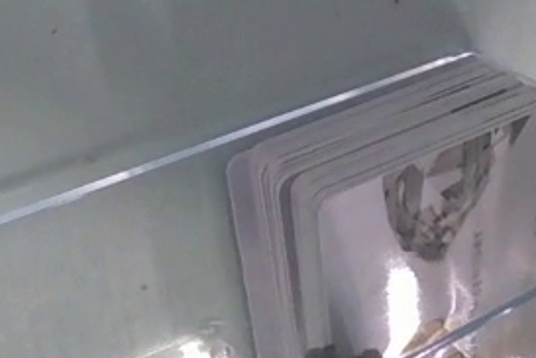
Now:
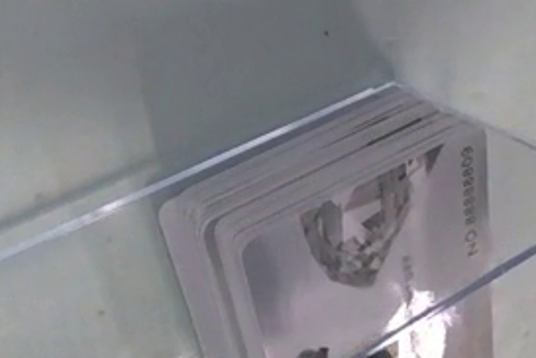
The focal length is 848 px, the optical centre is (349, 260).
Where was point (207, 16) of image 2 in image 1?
out of view
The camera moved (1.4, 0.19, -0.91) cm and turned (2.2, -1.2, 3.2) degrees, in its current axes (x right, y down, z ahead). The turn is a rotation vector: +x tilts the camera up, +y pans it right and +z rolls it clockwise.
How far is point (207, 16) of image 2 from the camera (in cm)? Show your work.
In image 1: out of view, so can't triangulate
Depth by eye ~ 14.5 cm
